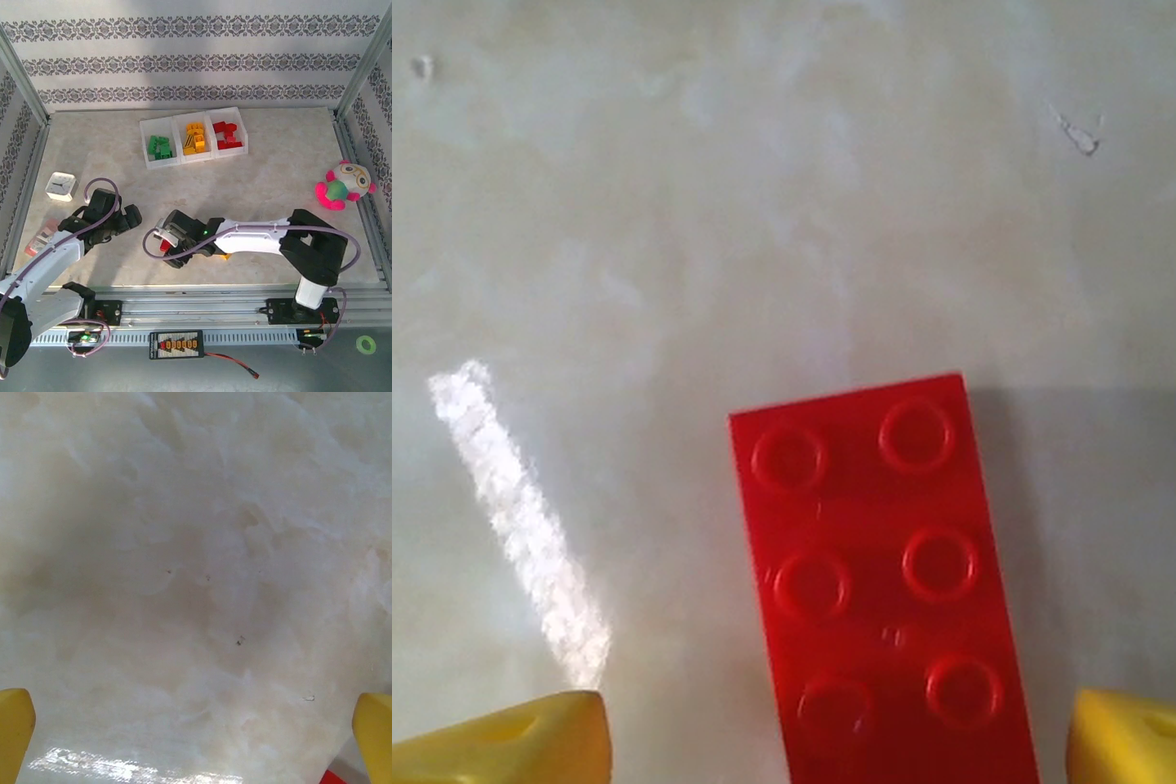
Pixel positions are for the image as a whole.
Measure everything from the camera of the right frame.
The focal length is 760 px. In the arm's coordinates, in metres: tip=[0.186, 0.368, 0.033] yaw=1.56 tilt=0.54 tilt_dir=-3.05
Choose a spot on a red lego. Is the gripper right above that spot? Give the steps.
Red lego: pixel (890, 629)
Spot straight below the gripper: (841, 729)
Offset right in the picture: about 0.006 m
Offset up in the picture: about 0.012 m
Picture right, in the arm's axes = (cos(yaw), sin(yaw)) = (cos(1.56), sin(1.56)) = (0.011, 1.000)
Picture up, in the arm's axes = (-sin(yaw), cos(yaw)) = (-1.000, 0.011)
Move = offset right * picture right + offset up * picture up = 0.006 * (0.011, 1.000) + 0.012 * (-1.000, 0.011) = (-0.012, 0.006) m
Target = tip + move = (0.186, 0.368) + (-0.012, 0.006) = (0.174, 0.374) m
Length of the move = sqrt((-0.012)^2 + 0.006^2) = 0.013 m
Lined up (within 0.02 m)? 0.013 < 0.02, so yes
